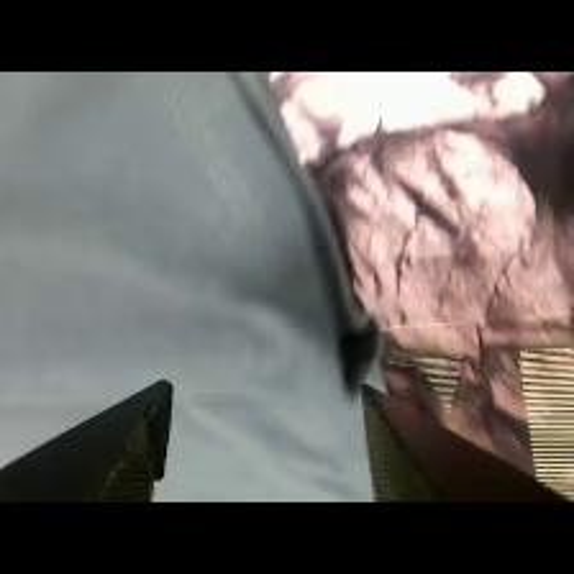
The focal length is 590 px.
Q: Is it the case that the spot at pixel x=477, y=390 is closer to the camera than the spot at pixel x=442, y=160? Yes or no?
A: No.
Q: which one is more distant the spot at pixel x=508, y=160 or the spot at pixel x=495, y=329
Answer in a sentence.
A: Comparing the spot at pixel x=508, y=160 with the spot at pixel x=495, y=329, the object at greater depth is the spot at pixel x=495, y=329.
Q: please estimate depth for the spot at pixel x=375, y=242
Answer in a sentence.
A: Measured from the camera, the spot at pixel x=375, y=242 is 18.8 centimeters away.
Q: Would you say the spot at pixel x=500, y=357 or the spot at pixel x=298, y=131 is farther from the camera? Answer in a sentence.
A: Of the spot at pixel x=500, y=357 and the spot at pixel x=298, y=131, the one sitting further away is the spot at pixel x=500, y=357.
